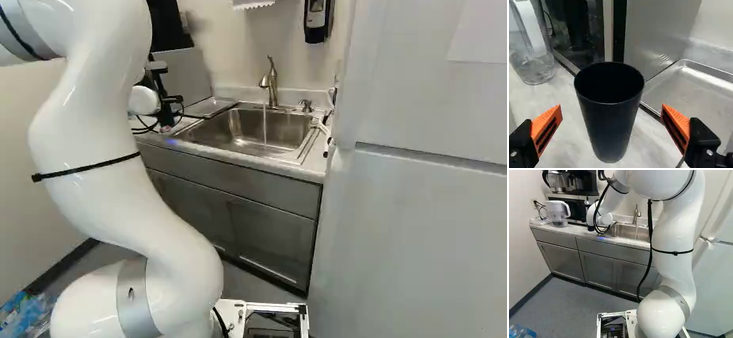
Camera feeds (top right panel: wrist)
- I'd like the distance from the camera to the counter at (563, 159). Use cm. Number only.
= 23.2
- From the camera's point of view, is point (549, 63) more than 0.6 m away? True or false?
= False
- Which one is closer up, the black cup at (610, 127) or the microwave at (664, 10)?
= black cup
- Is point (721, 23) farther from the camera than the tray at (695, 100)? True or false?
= True
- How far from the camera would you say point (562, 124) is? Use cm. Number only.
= 28.7
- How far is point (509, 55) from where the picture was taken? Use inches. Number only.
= 12.2
